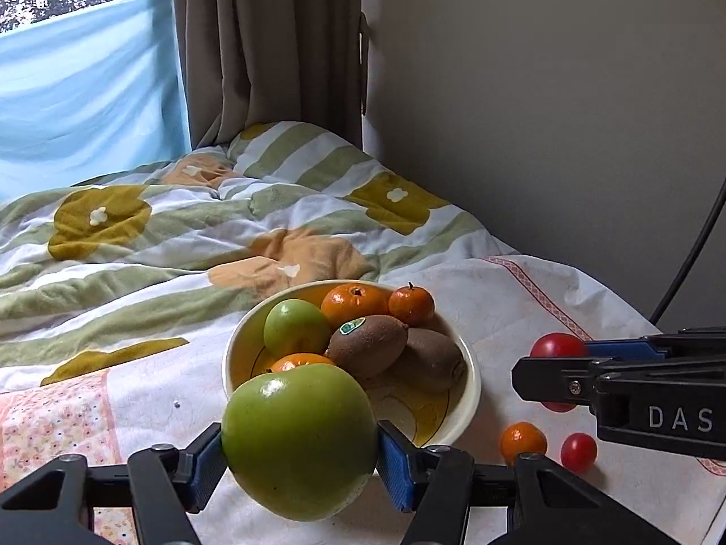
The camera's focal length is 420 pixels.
With +z pointing forward from the camera, does the red cherry tomato at column 579, row 450 have the lesser z coordinate compared with the green apple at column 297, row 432?
(a) no (b) yes
a
Suppose this picture is shown in a mirrored, selfie-style preview. Does the red cherry tomato at column 579, row 450 appear on the right or left side of the green apple?
(a) right (b) left
b
On the horizontal interval spanning the centers of the red cherry tomato at column 579, row 450 and the green apple, which end, left or right, is the red cherry tomato at column 579, row 450 at?
(a) left (b) right
b
